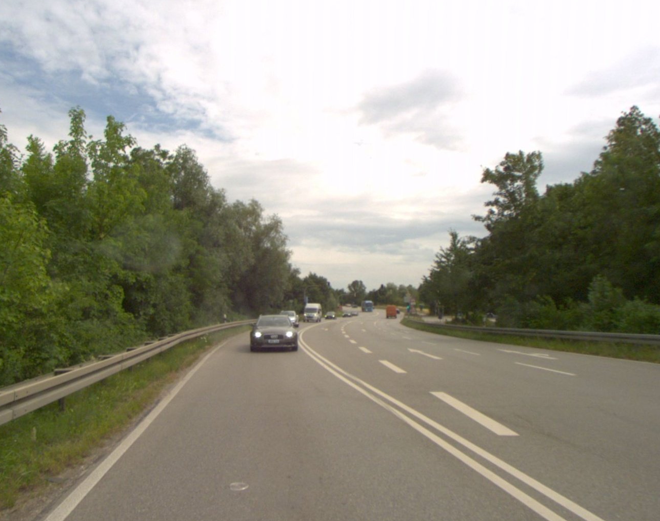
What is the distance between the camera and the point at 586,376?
1211 centimetres

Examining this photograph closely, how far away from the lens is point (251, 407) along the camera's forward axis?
7.87m

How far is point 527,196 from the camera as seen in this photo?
29338mm

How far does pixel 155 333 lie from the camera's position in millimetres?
19047

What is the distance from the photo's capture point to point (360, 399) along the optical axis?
8551mm

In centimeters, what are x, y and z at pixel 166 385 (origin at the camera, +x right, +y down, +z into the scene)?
(-362, 273, 962)

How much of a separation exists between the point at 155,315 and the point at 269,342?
17.9 ft

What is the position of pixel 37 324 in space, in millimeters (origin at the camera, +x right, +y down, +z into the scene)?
(-5657, 1206, 8246)

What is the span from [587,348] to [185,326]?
61.0ft

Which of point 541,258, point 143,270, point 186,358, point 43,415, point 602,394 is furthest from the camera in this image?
point 541,258

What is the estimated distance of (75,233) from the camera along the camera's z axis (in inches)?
548

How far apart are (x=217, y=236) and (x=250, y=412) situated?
27636 mm

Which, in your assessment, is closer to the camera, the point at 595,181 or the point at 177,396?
the point at 177,396

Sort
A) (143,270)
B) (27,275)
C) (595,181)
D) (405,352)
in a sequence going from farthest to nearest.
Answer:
(595,181)
(405,352)
(143,270)
(27,275)

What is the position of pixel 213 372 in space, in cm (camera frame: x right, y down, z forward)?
(-329, 309, 1230)

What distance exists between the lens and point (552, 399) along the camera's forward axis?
890 cm

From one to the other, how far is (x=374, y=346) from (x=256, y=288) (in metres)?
33.6

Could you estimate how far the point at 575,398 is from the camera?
9004 millimetres

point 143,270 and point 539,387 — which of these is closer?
point 539,387

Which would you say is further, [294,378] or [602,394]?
[294,378]

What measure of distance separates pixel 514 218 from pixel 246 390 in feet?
79.7

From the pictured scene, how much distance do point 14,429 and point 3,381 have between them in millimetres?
3706

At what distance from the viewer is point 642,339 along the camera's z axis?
16083 mm
